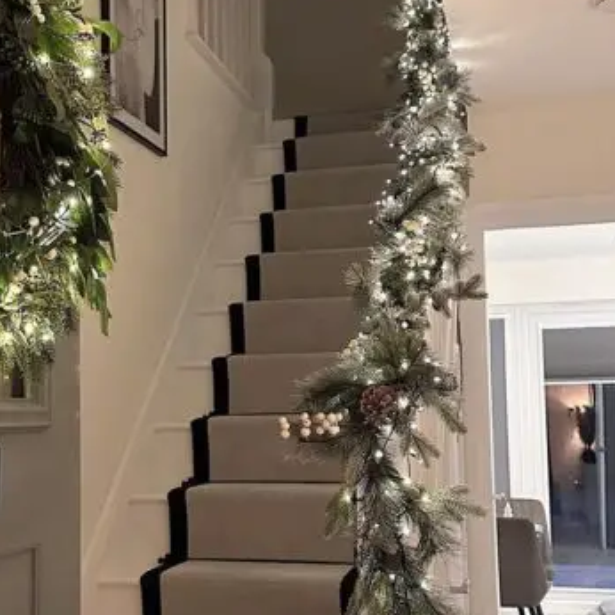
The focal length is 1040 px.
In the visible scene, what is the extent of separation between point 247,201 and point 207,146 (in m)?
0.46

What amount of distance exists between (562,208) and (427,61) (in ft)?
3.58

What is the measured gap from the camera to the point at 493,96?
4.14 m

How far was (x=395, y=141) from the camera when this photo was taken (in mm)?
3503

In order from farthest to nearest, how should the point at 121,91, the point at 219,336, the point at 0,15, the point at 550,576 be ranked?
1. the point at 550,576
2. the point at 219,336
3. the point at 121,91
4. the point at 0,15

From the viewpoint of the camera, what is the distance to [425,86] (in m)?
3.38

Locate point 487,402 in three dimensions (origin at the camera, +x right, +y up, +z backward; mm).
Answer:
(714, -381, -4242)

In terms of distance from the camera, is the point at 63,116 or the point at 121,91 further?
the point at 121,91

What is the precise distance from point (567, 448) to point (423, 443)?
672cm

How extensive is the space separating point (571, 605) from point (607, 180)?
494cm

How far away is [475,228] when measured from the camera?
4270 millimetres

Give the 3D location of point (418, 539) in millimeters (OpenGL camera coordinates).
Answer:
(239, -503, -2283)

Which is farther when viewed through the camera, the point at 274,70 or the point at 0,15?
the point at 274,70

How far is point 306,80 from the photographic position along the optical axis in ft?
19.6

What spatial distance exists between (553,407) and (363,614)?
22.3ft

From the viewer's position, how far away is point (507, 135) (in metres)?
4.28

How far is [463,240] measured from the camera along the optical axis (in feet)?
10.6

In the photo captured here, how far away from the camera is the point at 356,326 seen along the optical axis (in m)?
3.96

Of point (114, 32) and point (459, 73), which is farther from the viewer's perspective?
point (459, 73)

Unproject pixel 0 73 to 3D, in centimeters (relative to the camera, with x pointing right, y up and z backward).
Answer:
(-38, 29, -126)

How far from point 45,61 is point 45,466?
0.55 meters

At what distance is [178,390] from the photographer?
12.3 feet

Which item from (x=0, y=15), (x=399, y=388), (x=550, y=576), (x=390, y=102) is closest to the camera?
(x=0, y=15)
